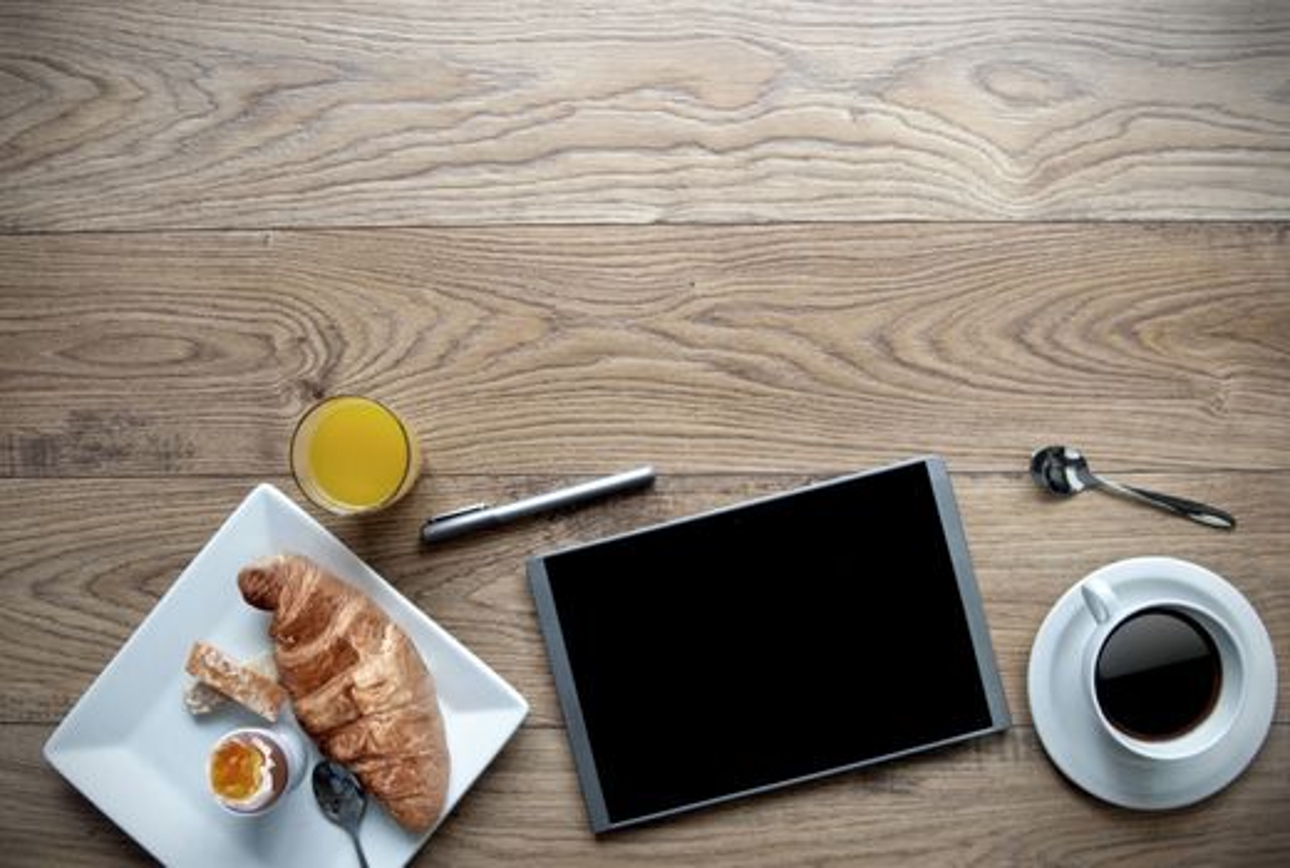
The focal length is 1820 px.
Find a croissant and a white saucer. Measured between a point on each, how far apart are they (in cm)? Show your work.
Croissant: at (355, 685), depth ≈ 98.8 cm
White saucer: at (1080, 713), depth ≈ 101.4 cm
Gap in the image plane ≈ 40.0 cm
Depth gap = 101.4 − 98.8 = 2.6 cm
Total distance = √(gap in the image plane² + depth gap²) = √(40.0² + 2.6²) = 40.1 cm
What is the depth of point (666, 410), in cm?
104.5
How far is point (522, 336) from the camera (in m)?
1.048
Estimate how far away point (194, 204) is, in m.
1.056
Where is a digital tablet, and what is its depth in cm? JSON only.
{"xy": [767, 646], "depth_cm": 102.0}
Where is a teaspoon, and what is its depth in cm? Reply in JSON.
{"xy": [1082, 477], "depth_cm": 103.3}
